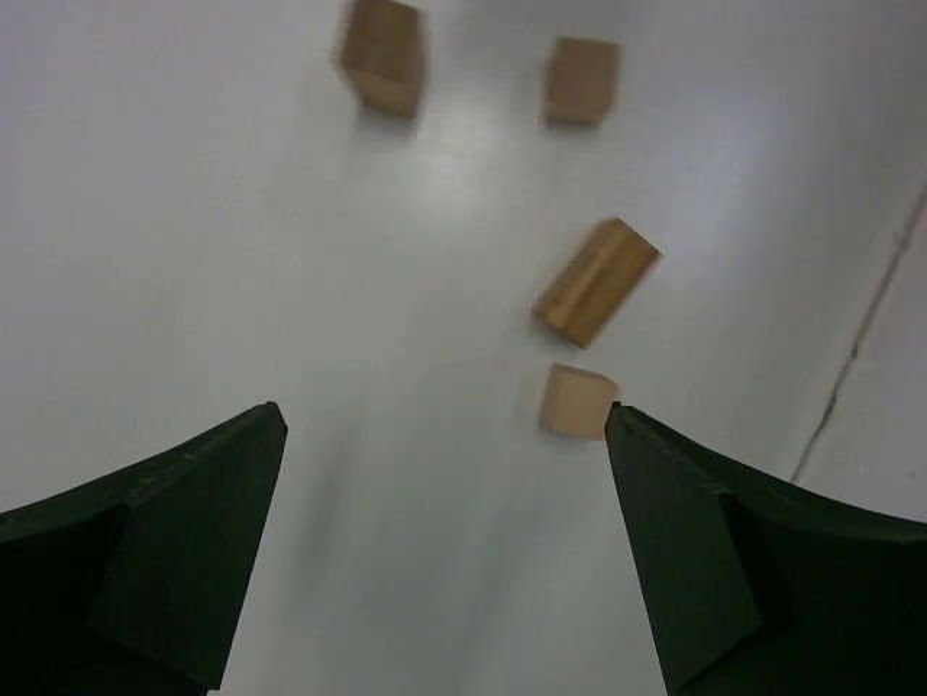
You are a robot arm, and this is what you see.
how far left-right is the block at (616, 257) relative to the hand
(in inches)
right: 3.1 inches
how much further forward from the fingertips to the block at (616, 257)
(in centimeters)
around 12.4 centimeters
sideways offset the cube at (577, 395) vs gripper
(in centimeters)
right: 6.0 centimeters
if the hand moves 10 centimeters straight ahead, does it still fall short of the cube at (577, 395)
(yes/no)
no
